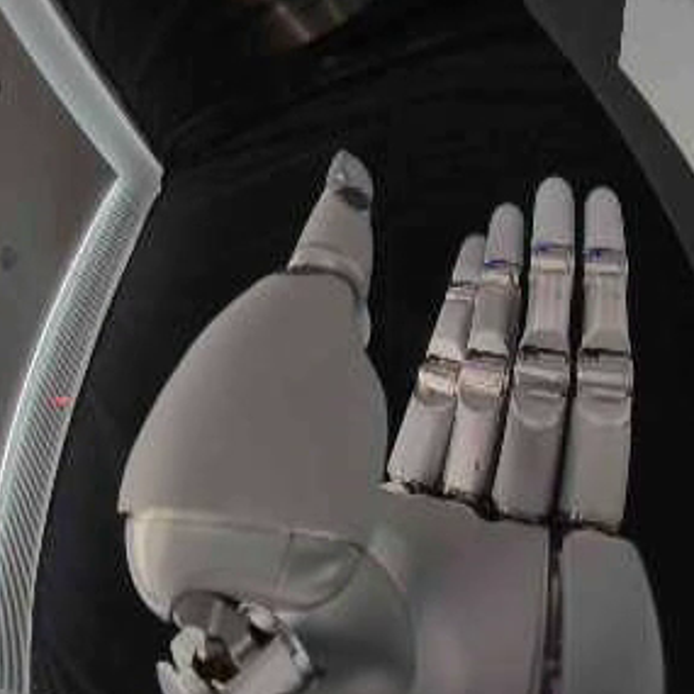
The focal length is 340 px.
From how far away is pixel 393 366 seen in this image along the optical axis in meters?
0.702

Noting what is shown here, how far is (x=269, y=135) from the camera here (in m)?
1.187

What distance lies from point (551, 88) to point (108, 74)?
168.4 cm

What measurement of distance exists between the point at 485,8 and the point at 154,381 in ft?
5.017

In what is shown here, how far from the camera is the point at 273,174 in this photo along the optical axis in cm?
108.4

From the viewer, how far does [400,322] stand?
0.728 meters

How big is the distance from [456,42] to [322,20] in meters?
0.489

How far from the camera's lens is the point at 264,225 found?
1.010 m

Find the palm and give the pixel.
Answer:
(478, 449)

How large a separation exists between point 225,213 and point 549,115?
1099 millimetres

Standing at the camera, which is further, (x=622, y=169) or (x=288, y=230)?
(x=288, y=230)

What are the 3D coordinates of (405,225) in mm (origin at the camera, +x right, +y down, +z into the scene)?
(147, -247, 808)

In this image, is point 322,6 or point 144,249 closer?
point 322,6

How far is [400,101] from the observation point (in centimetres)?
97.2

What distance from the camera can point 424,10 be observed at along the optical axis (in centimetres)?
89.2

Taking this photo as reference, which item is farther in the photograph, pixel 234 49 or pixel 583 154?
pixel 234 49

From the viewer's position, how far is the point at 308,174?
1.012 meters

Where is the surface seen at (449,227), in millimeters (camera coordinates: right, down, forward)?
(247, -230, 757)
